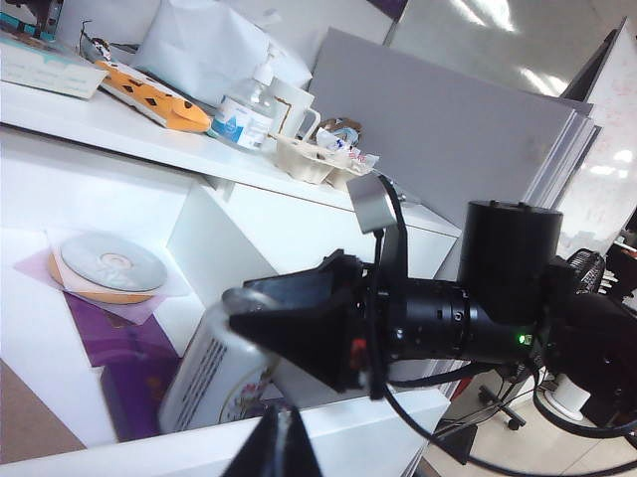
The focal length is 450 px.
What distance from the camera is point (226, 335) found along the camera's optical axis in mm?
300

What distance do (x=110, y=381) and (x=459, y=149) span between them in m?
0.858

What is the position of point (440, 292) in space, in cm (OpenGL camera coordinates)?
(7.7, -3.6, -30.7)

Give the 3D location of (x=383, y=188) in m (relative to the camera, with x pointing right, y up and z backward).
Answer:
(0.036, 0.033, -0.286)

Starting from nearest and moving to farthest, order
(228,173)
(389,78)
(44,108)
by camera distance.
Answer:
(44,108)
(228,173)
(389,78)

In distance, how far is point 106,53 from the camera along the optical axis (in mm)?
677

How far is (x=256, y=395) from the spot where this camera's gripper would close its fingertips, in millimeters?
238

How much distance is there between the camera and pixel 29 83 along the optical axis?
0.486 metres

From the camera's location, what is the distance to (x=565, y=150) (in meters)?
0.857

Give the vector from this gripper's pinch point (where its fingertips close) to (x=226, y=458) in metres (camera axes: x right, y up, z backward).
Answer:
(-0.038, -0.065, -0.117)

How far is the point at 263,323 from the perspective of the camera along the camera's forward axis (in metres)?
0.292

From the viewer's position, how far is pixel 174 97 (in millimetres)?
585

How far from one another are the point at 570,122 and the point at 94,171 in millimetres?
811

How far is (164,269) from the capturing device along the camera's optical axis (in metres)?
0.586

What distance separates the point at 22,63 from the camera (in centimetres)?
46.8

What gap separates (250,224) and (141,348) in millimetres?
261

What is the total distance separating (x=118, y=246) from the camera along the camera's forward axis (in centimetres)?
55.7

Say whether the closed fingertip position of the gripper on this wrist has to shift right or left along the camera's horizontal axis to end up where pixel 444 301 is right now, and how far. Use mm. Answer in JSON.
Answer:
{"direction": "right", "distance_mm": 88}

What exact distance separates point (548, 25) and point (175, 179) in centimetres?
130.1

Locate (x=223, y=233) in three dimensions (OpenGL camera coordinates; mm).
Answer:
(-127, 8, -554)

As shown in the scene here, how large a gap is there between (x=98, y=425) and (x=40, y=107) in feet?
1.032

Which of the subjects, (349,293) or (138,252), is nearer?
(349,293)

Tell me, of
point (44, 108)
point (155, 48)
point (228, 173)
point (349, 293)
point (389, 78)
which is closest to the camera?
point (349, 293)

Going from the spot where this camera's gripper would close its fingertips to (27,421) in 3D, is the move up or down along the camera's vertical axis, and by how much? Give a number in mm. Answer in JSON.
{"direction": "down", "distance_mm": 76}

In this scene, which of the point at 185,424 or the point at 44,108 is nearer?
the point at 185,424

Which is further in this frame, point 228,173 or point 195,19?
point 195,19

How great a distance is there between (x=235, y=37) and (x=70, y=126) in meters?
0.432
